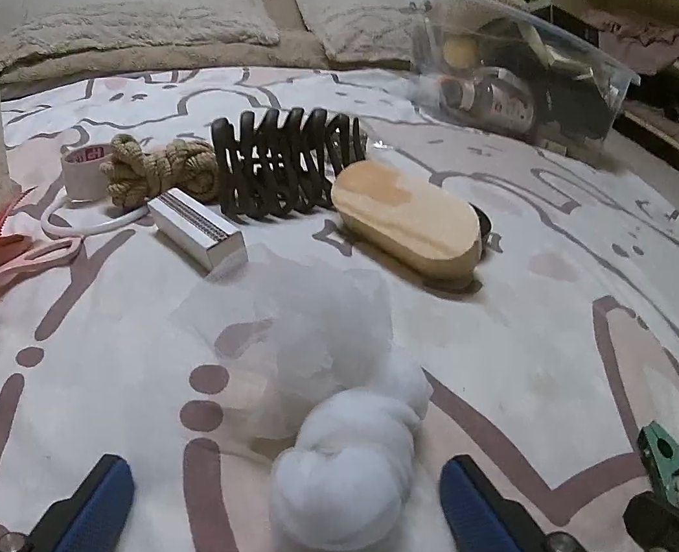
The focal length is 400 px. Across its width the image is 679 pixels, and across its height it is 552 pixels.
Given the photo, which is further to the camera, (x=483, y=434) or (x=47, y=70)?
(x=47, y=70)

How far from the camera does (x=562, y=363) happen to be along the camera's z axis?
0.16 metres

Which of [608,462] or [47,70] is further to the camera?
[47,70]

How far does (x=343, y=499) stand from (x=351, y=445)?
1.5cm

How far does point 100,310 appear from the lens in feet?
0.49

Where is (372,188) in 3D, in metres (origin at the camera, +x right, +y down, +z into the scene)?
(0.018, -0.047, 0.209)

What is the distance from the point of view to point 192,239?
170mm

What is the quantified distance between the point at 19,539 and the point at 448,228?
7.69 inches

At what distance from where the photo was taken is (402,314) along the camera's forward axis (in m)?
0.17

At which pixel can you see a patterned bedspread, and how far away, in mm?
(579,359), 163 mm

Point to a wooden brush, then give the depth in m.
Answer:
(407,226), 0.192 m

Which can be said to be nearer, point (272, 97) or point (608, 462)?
point (608, 462)

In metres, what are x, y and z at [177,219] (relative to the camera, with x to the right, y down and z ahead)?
(-0.077, -0.030, 0.182)

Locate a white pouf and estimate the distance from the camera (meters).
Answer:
(346, 489), 0.067 meters

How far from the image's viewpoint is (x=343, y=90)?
59.4cm

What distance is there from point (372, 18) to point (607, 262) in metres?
0.83

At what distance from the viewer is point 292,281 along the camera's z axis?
0.10 meters

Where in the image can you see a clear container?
(521, 80)

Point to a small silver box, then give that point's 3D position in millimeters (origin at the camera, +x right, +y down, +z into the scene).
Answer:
[200, 229], at (-62, -22, 174)

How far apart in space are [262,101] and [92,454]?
470mm

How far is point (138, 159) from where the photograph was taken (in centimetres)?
20.7

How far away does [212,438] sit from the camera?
107mm

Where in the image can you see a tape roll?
(83, 171)
